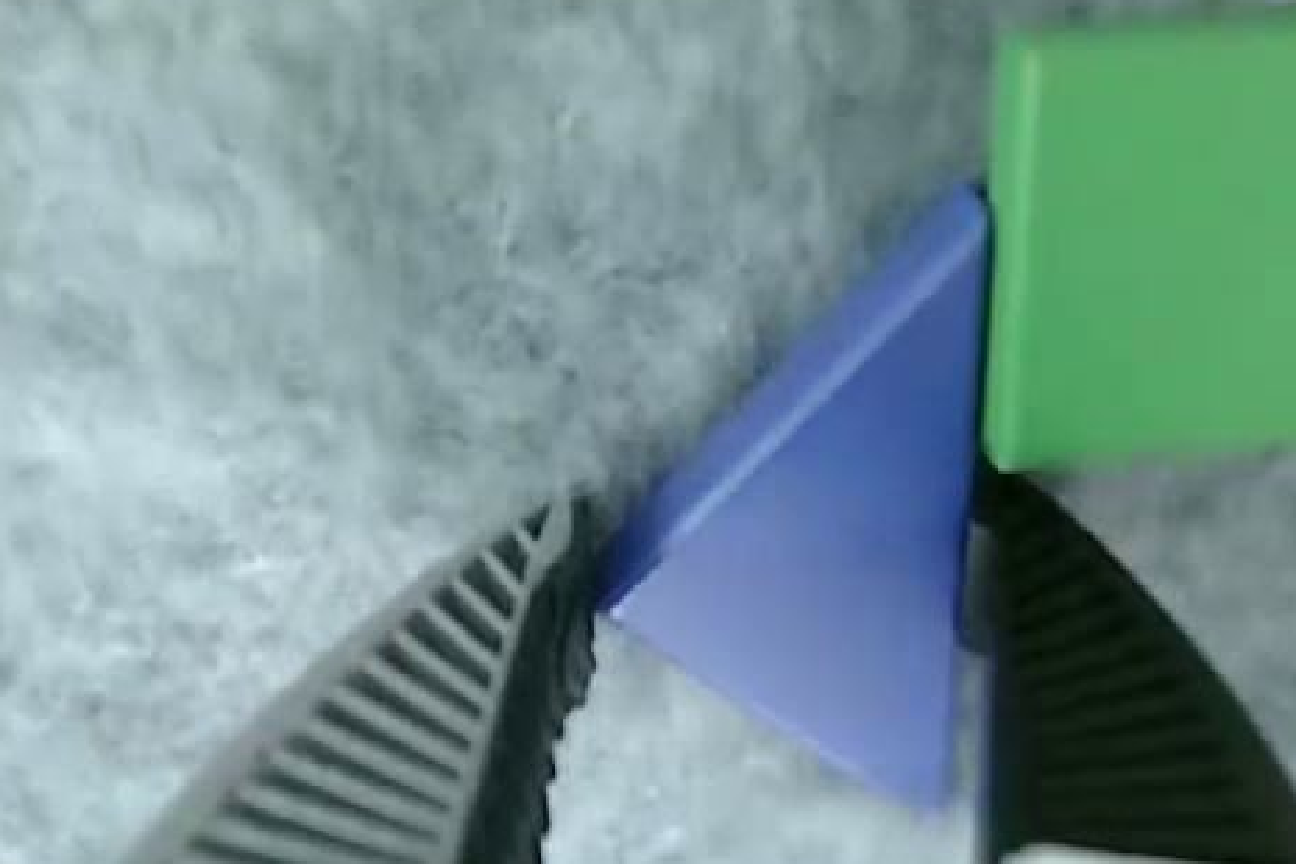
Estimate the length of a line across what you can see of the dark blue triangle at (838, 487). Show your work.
Physical size ≈ 2.7 cm
Endpoints: (667, 476), (968, 496)
Size in the image = sqrt((968 - 667)^2 + (496 - 476)^2) = 302 px
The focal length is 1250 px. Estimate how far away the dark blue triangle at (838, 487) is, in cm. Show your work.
Depth = focal length * physical size / size in the image = 1250 * 2.7 / 302 = 11.2 cm
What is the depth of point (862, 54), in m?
0.10
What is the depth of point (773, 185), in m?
0.11
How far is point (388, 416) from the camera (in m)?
0.12
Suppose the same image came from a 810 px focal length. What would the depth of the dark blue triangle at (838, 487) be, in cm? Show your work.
Depth = focal length * physical size / size in the image = 810 * 2.7 / 302 = 7.2 cm
